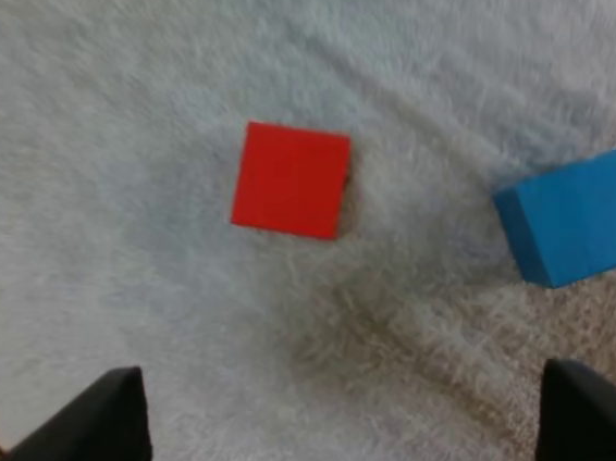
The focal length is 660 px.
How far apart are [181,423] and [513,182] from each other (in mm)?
153

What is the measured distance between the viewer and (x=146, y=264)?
23.5 cm

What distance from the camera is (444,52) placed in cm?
26.3

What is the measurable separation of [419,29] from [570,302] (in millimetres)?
119

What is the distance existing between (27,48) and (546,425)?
212 millimetres

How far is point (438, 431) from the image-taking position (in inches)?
9.28

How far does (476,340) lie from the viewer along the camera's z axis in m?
0.238

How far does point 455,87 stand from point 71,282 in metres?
0.163

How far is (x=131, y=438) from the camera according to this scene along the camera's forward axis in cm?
10.0

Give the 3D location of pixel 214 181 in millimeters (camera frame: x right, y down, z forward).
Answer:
(-34, -18, 240)

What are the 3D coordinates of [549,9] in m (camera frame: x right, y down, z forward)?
(0.094, -0.086, 0.261)

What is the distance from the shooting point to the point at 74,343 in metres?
0.241

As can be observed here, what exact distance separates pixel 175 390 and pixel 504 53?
18.0 centimetres

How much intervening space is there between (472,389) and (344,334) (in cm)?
4.9

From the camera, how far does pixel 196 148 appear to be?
24.2cm

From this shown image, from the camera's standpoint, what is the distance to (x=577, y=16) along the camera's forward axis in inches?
10.24

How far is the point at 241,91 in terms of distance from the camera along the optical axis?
0.251 m

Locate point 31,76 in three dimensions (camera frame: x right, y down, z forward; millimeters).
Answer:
(-98, -55, 237)
